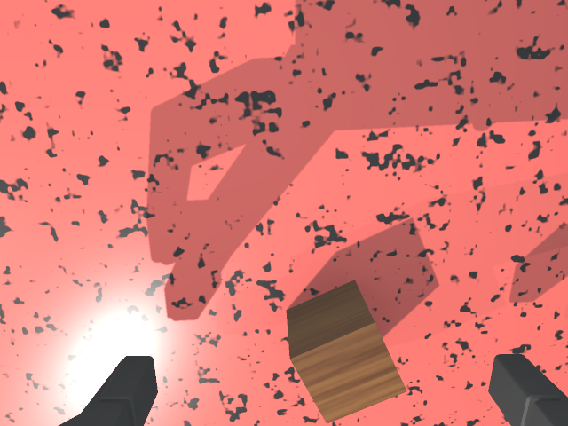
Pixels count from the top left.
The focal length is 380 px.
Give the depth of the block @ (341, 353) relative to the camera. 4.1 in
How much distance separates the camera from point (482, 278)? 5.1 in
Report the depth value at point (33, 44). 4.1 in
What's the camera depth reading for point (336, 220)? 4.8 in
